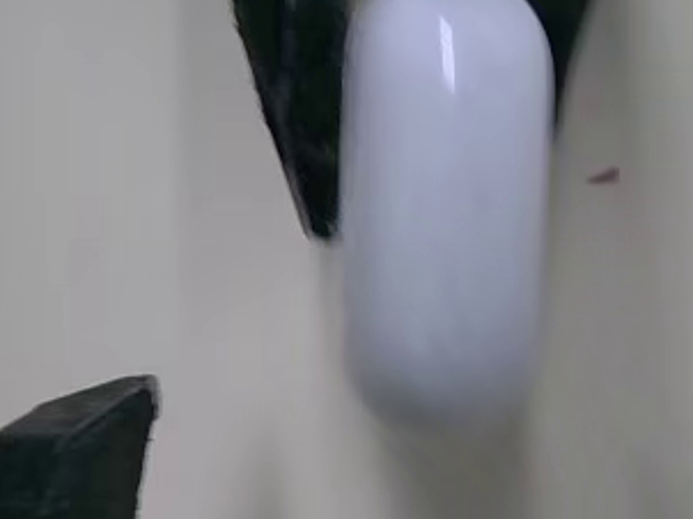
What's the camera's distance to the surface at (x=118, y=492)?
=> around 8.7 cm
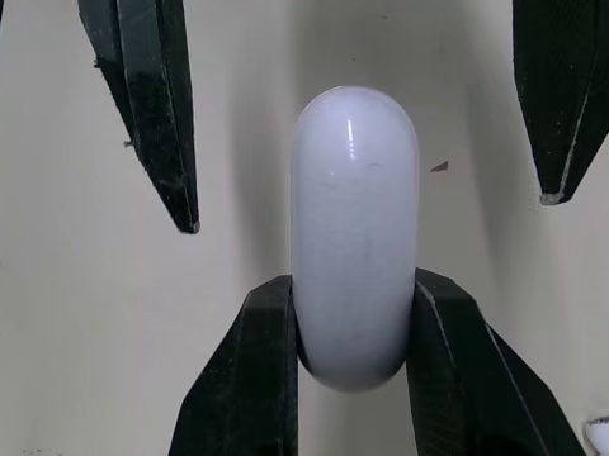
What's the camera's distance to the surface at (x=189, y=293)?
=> around 16.7 cm
